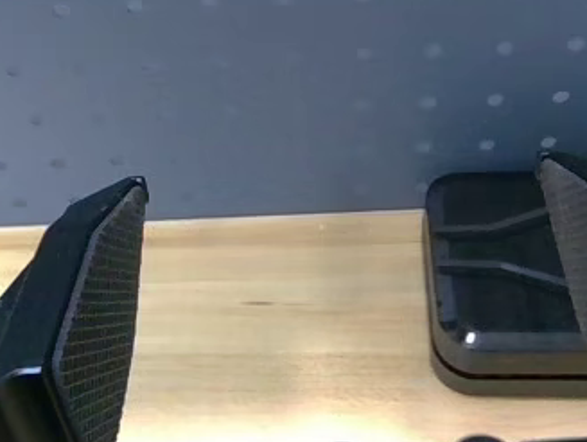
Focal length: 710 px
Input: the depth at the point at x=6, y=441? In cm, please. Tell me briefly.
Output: I'd estimate 8.4 centimeters.
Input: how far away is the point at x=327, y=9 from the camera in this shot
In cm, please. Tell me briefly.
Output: 30.5 centimeters or so.
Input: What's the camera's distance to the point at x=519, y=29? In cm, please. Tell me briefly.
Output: Looks like 31.2 centimeters.
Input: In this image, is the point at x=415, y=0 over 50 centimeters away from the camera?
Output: No
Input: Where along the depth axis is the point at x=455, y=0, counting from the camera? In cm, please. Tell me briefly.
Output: Somewhere near 30.0 centimeters.
